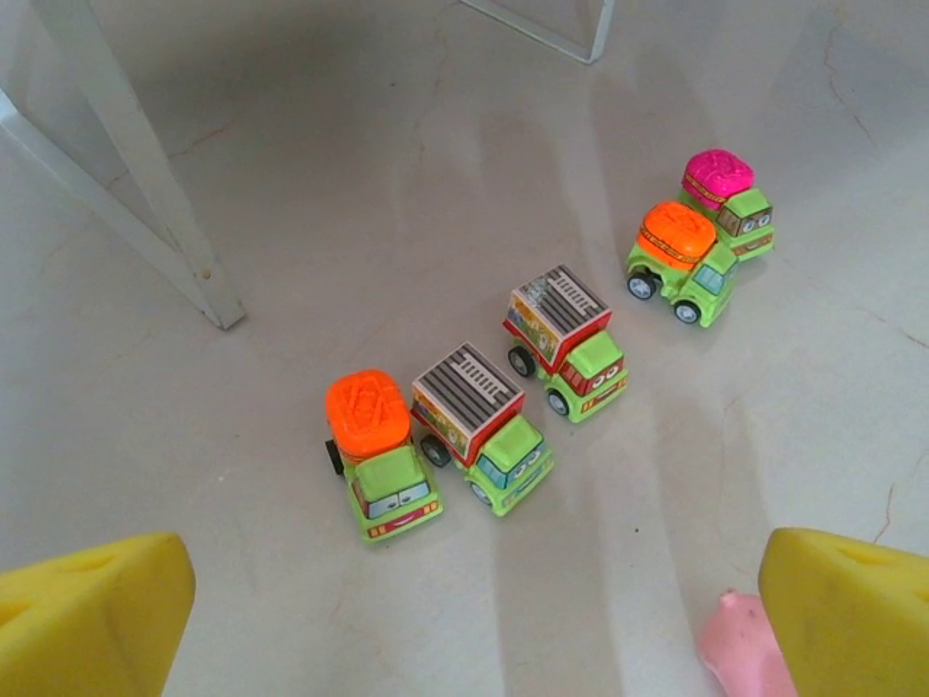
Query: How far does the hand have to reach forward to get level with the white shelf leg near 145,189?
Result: 11.4 centimetres
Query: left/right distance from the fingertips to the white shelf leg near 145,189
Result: 10.4 centimetres left
